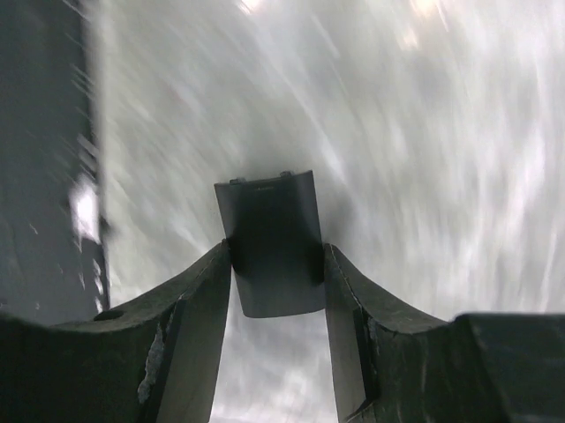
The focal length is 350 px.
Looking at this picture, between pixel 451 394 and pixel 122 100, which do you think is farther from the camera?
pixel 122 100

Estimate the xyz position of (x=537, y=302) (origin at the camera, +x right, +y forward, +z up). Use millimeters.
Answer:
(109, 150, -41)

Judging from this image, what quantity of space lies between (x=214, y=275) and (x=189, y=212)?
0.043 metres

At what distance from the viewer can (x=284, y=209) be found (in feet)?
0.415

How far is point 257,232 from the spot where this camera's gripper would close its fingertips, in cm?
2.1

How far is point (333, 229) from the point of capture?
14.5 centimetres

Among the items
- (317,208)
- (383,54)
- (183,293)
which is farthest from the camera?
(317,208)

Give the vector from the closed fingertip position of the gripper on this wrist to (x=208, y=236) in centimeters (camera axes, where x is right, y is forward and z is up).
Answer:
(-3.0, 0.4, 0.7)

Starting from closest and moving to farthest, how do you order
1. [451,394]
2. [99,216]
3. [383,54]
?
[451,394] < [383,54] < [99,216]

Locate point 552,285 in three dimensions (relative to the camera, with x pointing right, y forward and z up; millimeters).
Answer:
(112, 146, -32)

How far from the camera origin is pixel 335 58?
0.379ft

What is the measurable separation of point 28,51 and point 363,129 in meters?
0.124

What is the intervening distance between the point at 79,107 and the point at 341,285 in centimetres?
11.8

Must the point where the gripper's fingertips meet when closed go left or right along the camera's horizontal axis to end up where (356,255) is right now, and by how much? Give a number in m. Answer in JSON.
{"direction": "right", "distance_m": 0.034}

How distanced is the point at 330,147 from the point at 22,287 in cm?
17.2

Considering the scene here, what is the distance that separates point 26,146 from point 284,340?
0.475ft

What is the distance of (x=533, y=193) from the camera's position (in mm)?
129

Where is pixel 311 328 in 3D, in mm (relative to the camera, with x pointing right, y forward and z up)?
(11, 171, -58)

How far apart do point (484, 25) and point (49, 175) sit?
0.566ft

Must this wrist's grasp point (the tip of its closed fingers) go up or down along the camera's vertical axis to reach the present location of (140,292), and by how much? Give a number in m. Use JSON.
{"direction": "down", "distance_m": 0.023}

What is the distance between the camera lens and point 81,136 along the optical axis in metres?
0.137

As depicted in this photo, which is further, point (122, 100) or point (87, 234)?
point (87, 234)

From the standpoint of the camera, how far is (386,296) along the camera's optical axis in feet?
0.292

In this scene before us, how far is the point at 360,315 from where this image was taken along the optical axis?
76mm

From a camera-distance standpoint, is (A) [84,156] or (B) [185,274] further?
(A) [84,156]

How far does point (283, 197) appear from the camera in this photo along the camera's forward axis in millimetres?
124

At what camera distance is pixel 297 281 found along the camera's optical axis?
142 mm
